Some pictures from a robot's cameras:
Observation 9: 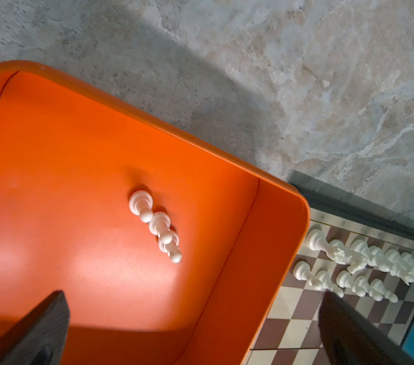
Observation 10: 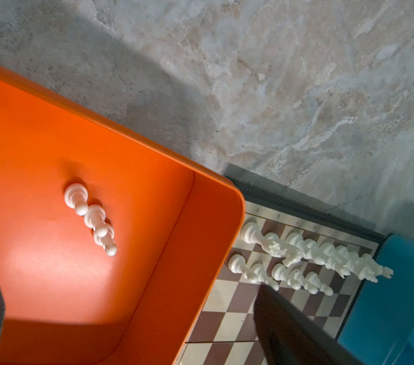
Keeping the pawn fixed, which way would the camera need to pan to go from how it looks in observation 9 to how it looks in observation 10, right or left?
right
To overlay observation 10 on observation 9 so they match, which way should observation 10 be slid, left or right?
right
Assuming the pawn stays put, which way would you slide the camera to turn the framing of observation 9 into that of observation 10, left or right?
right
